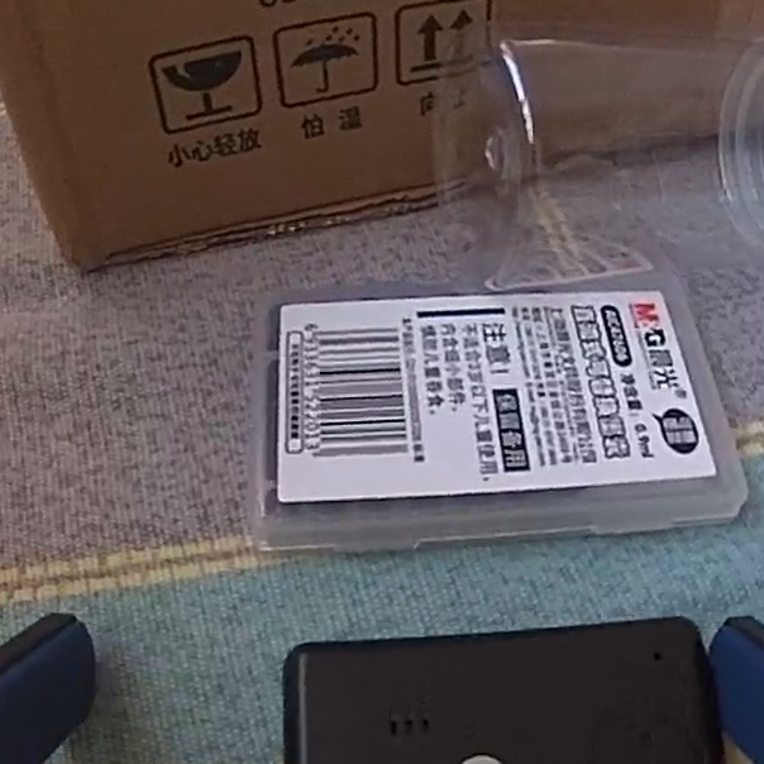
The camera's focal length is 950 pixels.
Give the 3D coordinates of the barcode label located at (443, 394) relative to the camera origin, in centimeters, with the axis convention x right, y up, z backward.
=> (0.8, 0.1, -17.0)
